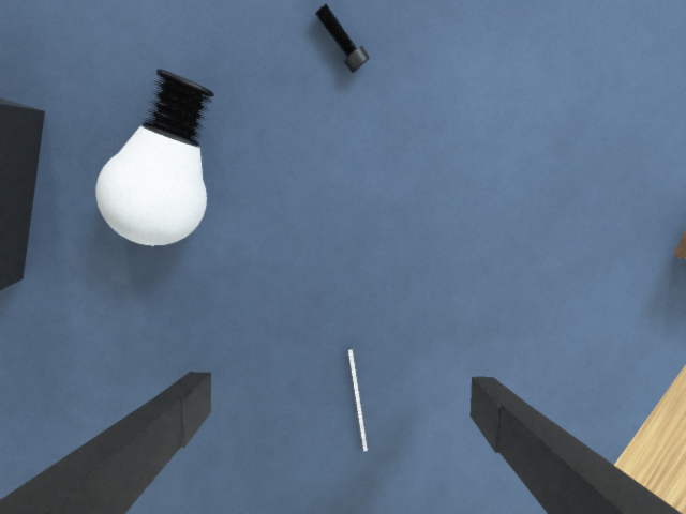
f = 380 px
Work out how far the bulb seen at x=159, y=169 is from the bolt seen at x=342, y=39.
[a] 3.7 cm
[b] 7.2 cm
b
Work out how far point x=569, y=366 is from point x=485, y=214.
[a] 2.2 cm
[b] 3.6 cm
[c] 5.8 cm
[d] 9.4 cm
d
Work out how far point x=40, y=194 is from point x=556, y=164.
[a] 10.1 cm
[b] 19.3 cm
b
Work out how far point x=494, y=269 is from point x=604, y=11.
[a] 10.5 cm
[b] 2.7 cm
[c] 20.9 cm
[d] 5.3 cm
a
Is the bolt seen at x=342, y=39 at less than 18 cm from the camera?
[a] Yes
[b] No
a
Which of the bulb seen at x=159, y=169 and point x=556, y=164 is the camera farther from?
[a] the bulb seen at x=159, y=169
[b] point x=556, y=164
b
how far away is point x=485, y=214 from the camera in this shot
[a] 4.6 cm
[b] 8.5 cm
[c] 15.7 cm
c
